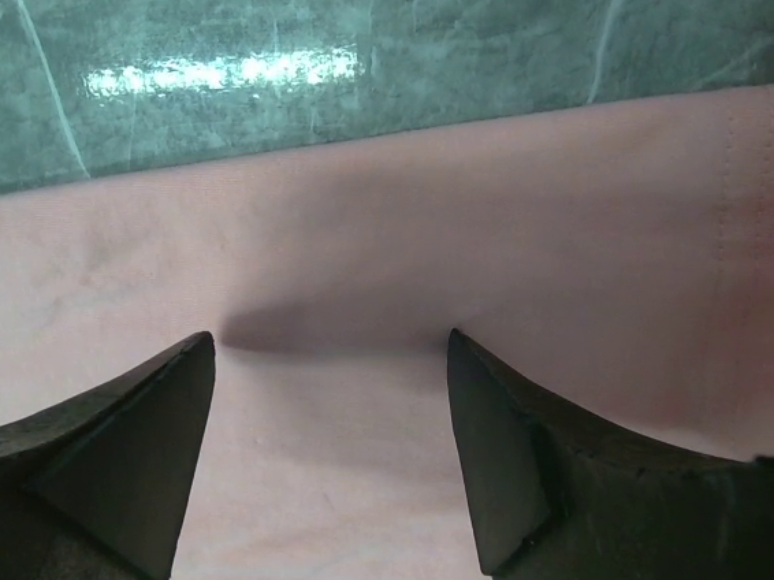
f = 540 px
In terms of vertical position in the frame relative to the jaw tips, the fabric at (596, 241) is further up.
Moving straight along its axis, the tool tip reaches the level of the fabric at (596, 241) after 1.0 cm.
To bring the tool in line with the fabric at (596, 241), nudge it right.
